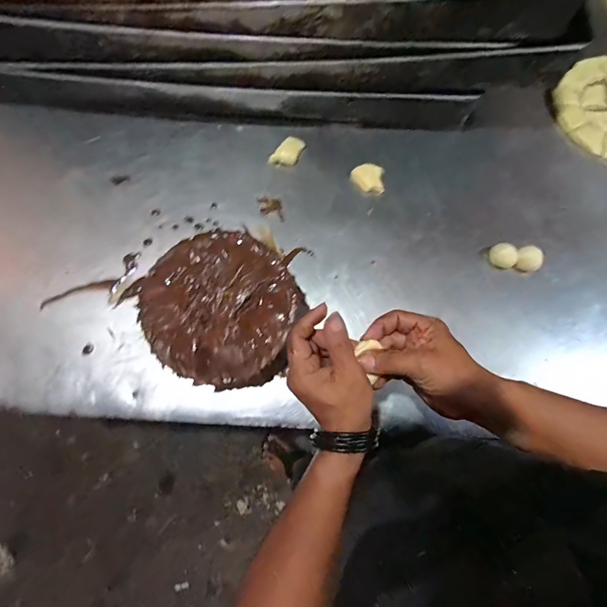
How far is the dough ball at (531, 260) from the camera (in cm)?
52.0
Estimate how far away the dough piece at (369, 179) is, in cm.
55.0
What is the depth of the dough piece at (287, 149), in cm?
56.5
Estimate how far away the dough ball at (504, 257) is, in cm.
52.1
